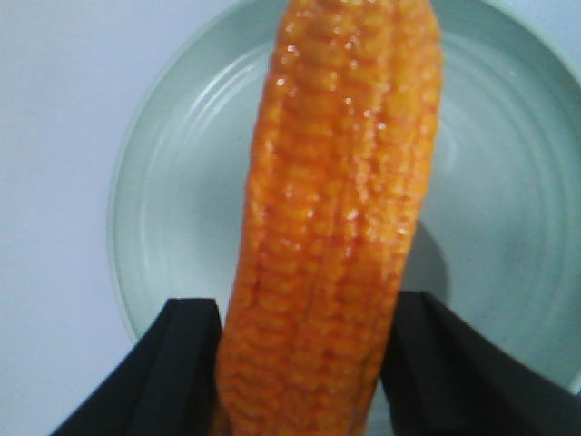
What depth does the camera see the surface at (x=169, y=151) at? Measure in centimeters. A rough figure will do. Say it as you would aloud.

twenty-one centimetres

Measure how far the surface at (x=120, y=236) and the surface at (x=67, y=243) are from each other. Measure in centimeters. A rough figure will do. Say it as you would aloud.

six centimetres

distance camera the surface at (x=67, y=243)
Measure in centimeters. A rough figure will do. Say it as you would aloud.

twenty-four centimetres

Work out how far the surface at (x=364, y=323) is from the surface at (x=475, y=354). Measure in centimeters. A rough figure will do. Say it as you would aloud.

two centimetres

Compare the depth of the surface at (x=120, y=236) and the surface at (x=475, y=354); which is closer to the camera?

the surface at (x=475, y=354)

